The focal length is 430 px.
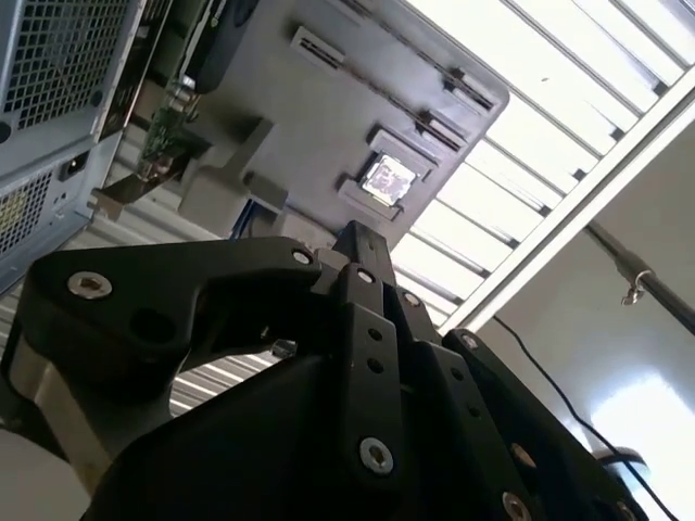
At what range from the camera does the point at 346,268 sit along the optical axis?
0.387 ft

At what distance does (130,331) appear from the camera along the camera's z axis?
0.217 ft

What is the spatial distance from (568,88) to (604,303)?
3.313 feet

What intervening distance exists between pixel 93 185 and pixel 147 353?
34.7 centimetres

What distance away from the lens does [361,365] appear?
79mm

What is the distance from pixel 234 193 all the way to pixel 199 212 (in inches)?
0.84

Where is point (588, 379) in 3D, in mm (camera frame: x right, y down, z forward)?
(744, 369, 1313)

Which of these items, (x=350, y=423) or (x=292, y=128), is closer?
(x=350, y=423)

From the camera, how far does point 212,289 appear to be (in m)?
0.087

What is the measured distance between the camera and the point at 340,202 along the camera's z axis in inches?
14.35

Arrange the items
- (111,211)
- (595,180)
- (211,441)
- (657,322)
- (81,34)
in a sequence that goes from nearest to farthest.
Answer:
(211,441) → (81,34) → (111,211) → (595,180) → (657,322)

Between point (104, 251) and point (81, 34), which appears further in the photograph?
point (81, 34)

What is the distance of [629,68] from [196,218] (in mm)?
326

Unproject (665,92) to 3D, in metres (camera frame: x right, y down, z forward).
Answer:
(0.242, -0.127, 0.323)

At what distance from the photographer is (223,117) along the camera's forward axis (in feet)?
1.079

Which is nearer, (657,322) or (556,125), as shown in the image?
(556,125)

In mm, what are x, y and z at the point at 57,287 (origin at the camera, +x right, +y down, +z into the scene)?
(-46, 4, 67)

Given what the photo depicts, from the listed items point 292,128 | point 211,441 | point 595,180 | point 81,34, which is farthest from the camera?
point 595,180

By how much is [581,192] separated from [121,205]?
1.156 ft

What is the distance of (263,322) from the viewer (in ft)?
0.345

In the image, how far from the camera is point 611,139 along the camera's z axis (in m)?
0.343

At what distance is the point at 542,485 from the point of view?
0.081 metres

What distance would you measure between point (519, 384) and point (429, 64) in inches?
10.43
